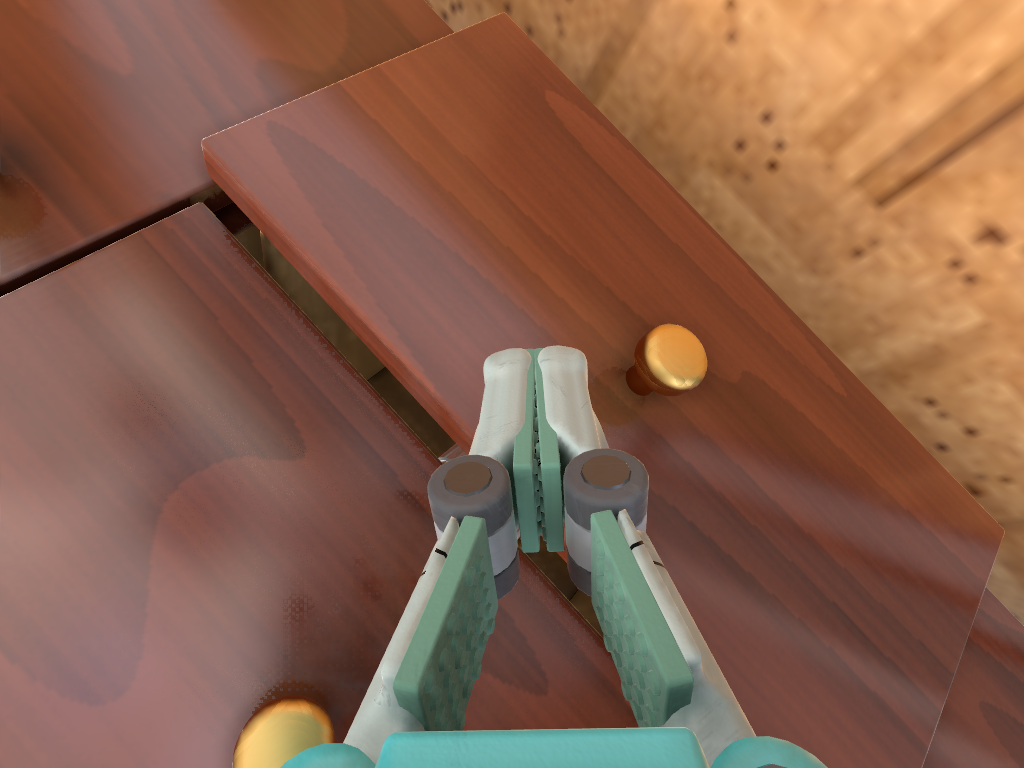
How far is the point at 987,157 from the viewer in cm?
39.8

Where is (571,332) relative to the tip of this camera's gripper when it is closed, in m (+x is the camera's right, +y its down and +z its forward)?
(0.017, -0.029, 0.089)

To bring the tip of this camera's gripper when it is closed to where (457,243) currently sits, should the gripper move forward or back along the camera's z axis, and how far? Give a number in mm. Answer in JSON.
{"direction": "forward", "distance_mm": 87}

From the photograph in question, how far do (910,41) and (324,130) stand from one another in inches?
16.02

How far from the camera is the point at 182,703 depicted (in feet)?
0.56

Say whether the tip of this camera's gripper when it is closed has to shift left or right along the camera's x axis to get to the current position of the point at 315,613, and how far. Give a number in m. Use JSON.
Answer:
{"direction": "left", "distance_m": 0.072}

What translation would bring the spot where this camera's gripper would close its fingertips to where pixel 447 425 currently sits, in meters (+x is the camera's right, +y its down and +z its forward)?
(-0.030, 0.007, 0.071)

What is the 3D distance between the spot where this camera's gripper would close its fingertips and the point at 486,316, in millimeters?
88

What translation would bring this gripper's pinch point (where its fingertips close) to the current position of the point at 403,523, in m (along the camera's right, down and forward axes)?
(-0.046, 0.043, 0.074)

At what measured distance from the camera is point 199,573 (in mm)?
184

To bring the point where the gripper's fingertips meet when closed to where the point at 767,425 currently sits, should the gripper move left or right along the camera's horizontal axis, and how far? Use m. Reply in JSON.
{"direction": "right", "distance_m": 0.102}

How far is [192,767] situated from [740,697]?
0.17 meters

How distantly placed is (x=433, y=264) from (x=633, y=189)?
4.30 inches

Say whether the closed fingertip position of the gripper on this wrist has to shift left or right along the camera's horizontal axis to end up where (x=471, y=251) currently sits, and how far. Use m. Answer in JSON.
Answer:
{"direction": "left", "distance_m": 0.022}

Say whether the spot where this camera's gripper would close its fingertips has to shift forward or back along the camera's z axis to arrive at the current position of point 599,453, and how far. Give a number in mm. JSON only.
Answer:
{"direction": "back", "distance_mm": 32}

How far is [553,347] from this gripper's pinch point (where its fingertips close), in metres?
0.02

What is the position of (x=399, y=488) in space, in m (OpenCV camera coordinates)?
(-0.042, 0.039, 0.213)

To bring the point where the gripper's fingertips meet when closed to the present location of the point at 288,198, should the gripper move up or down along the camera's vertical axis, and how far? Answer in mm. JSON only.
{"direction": "up", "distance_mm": 76}

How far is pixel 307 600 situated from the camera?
191mm

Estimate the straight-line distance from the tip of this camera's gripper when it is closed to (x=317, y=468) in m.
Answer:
0.11
